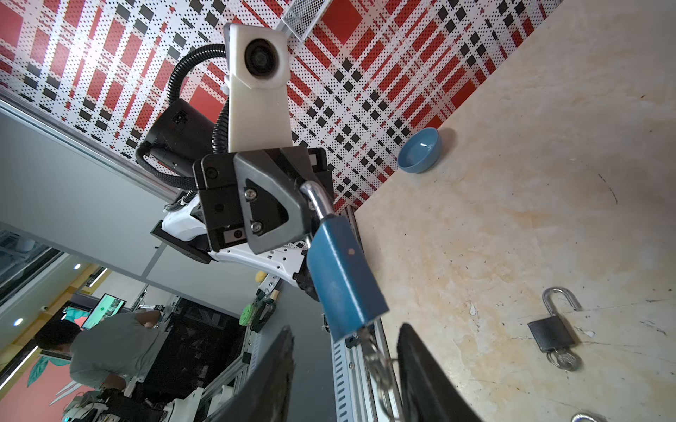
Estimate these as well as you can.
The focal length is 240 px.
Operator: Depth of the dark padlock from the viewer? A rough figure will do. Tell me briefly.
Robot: Somewhere near 10in.
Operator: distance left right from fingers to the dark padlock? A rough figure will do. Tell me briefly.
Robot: Roughly 9in to the right.
